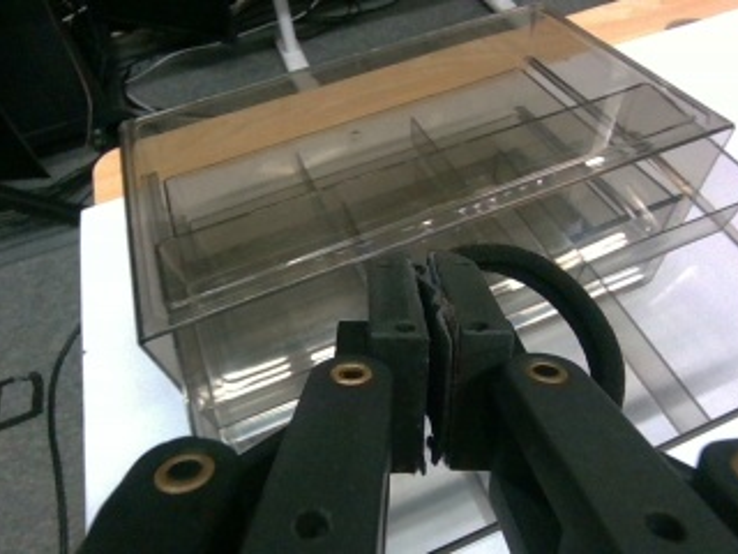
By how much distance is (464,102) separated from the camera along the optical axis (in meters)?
0.290

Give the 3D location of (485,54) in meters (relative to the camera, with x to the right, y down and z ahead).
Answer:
(0.065, -0.124, 0.277)

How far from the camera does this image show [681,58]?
401mm

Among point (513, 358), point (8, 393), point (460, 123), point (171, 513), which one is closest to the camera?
point (171, 513)

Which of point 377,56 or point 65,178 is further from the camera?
point 65,178

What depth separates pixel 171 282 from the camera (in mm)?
175

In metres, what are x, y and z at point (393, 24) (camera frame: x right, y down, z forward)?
(0.079, -0.830, 1.640)

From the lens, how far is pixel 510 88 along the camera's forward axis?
11.48 inches

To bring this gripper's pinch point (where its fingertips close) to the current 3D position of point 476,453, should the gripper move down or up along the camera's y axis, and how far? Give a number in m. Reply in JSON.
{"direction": "down", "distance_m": 0.022}

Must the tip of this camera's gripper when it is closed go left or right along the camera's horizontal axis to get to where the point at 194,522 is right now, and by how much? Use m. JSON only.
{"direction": "left", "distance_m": 0.028}

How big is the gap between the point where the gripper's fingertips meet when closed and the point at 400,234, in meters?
0.066

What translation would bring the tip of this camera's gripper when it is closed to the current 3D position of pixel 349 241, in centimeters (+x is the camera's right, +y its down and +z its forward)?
(-1.7, -2.0, 6.3)

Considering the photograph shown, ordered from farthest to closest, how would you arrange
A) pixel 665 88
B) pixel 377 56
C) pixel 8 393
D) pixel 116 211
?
pixel 8 393
pixel 116 211
pixel 377 56
pixel 665 88

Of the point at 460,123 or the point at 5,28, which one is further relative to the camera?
the point at 5,28

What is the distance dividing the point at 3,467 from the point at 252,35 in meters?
1.437

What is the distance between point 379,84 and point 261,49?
1558mm

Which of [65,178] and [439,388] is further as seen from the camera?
[65,178]

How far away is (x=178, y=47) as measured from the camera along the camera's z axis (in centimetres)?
167.5

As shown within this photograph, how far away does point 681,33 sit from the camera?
16.70 inches

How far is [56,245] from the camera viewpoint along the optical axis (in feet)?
3.986

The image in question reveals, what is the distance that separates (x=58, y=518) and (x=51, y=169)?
0.910m

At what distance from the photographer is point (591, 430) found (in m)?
0.061

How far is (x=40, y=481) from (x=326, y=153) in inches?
35.98

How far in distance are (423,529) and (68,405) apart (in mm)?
965

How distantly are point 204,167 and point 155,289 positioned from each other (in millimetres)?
113

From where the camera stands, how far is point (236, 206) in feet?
0.877

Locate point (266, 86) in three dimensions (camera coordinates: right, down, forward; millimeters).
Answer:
(-50, -93, 243)
